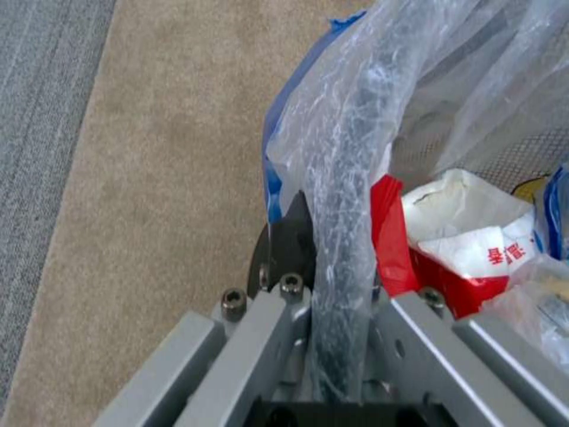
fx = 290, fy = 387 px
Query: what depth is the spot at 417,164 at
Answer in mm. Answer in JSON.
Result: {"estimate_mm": 205}
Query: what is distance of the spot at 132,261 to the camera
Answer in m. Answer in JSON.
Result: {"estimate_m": 0.397}
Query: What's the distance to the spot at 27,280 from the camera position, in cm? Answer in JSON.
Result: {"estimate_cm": 40.1}
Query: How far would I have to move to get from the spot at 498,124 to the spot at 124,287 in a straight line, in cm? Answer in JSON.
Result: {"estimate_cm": 42.2}
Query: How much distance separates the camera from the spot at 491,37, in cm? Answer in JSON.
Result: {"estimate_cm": 13.5}
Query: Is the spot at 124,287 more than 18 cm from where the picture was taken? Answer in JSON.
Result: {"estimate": true}
